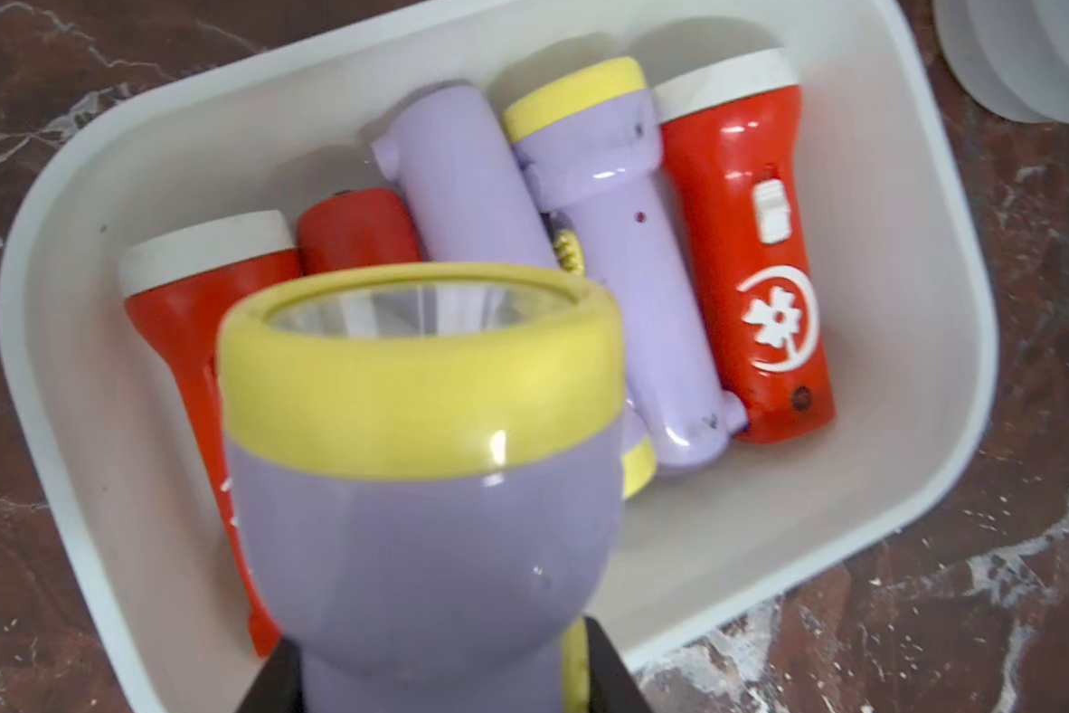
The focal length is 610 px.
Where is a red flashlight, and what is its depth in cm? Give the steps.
Location: (732, 105)
Edges: (724, 60), (768, 442)
Span in pixels = sqrt((768 - 724)**2 + (442 - 60)**2) = 385 px
True span ~ 11.4 cm
Depth = focal length * true span / span in pixels = 610 * 11.4 / 385 = 18.1 cm
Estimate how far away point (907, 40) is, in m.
0.17
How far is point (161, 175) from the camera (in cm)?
16.0
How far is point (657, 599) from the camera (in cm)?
16.6
